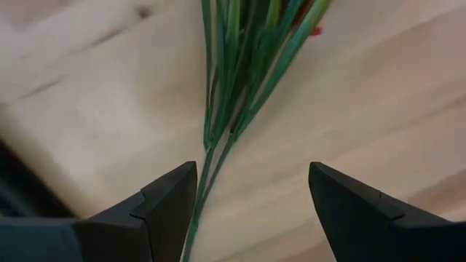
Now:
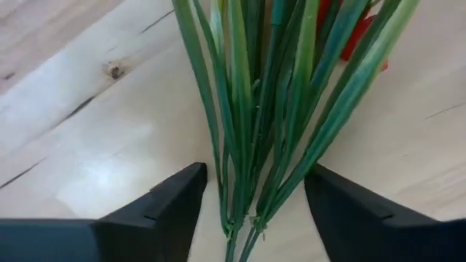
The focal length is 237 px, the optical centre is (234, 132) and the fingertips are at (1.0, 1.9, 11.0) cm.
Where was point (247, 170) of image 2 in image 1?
[228, 96]
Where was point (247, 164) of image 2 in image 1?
[229, 92]
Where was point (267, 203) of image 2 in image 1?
[239, 121]
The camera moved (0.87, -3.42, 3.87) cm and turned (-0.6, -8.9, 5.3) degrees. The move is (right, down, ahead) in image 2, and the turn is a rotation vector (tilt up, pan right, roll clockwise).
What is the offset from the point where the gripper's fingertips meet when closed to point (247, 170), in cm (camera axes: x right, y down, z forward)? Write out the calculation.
Match in image 1: (228, 96)
Lens distortion: small
With the camera's turn undone = (228, 96) rotated by (0.6, 8.9, -5.3) degrees = (261, 92)
Disparity in y = 92 - 170 = -78 px
Pixels from centre = 92 - 132 = -40 px
Depth = (focal length * move down - pixels from centre * move ahead) / disparity = (237 * (-3.42) - (-40) * 3.87) / (-78) = (-810.54 - (-154.8)) / (-78) = -655.74 / (-78) = 8.4 cm
Right of the camera = (x - centre x) * depth / focal length = (247 - 234) * 8.4 / 237 = 0.5 cm
Down from the camera = (y - centre y) * depth / focal length = (170 - 132) * 8.4 / 237 = 1.3 cm
From the fingertips = (right, down, depth) - fingertips = (0.5, 1.3, 8.4) - (1.0, 1.9, 11.0) = (-0.5, -0.6, -2.6) cm
If I closed now, would that point be between the fingertips? maybe
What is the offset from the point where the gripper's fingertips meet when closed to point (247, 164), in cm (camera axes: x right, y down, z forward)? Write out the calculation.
Match in image 1: (229, 92)
Lens distortion: small
With the camera's turn undone = (229, 92) rotated by (0.6, 8.9, -5.3) degrees = (262, 88)
Disparity in y = 88 - 164 = -76 px
Pixels from centre = 88 - 132 = -44 px
Depth = (focal length * move down - pixels from centre * move ahead) / disparity = (237 * (-3.42) - (-44) * 3.87) / (-76) = (-810.54 - (-170.28)) / (-76) = -640.26 / (-76) = 8.4 cm
Right of the camera = (x - centre x) * depth / focal length = (247 - 234) * 8.4 / 237 = 0.5 cm
Down from the camera = (y - centre y) * depth / focal length = (164 - 132) * 8.4 / 237 = 1.1 cm
From the fingertips = (right, down, depth) - fingertips = (0.5, 1.1, 8.4) - (1.0, 1.9, 11.0) = (-0.5, -0.8, -2.6) cm
If I closed now, would that point be between the fingertips? maybe
